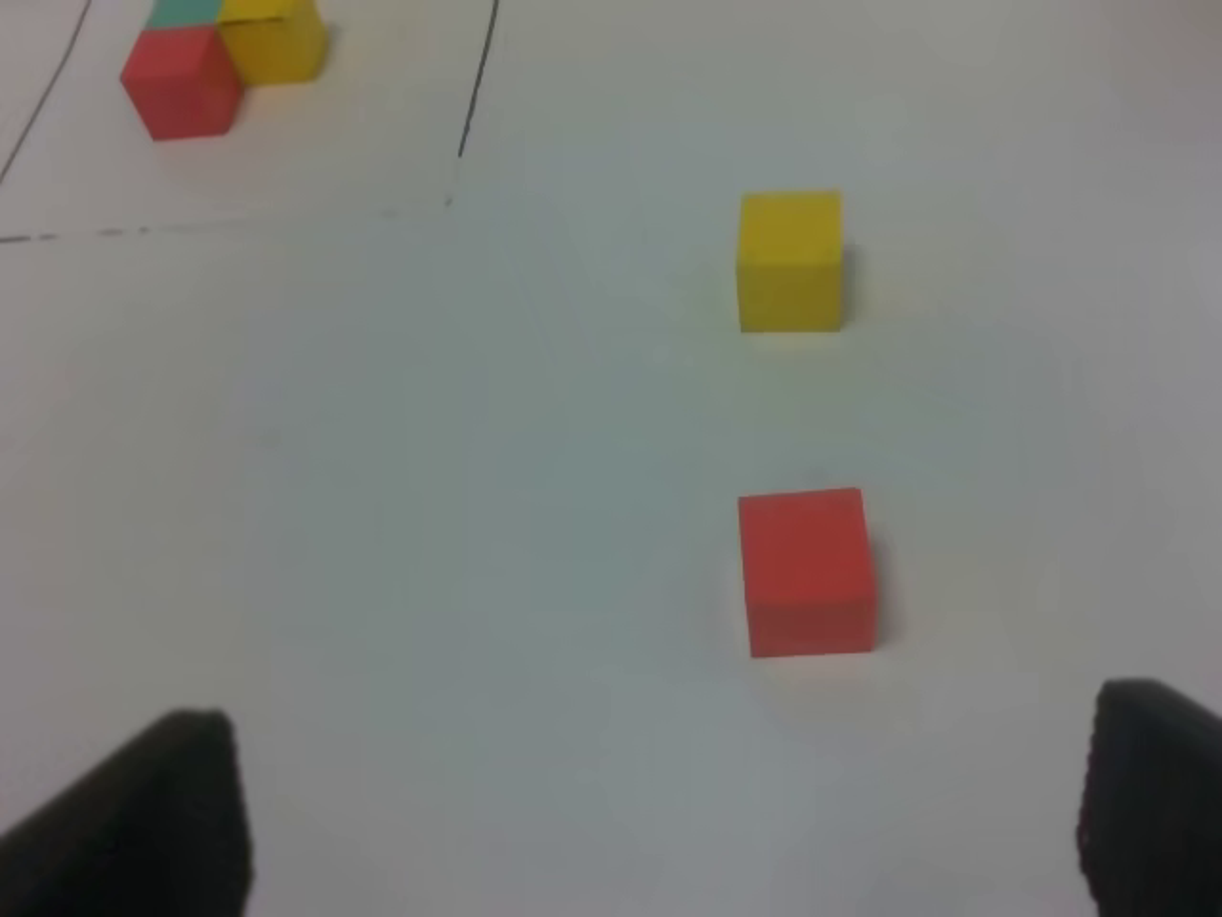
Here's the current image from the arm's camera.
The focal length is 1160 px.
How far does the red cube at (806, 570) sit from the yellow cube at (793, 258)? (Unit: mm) 137 millimetres.
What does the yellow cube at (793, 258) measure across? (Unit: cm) 4.0 centimetres.
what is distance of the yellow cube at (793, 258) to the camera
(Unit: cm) 44.6 centimetres.
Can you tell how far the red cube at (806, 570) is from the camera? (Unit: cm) 36.6 centimetres.
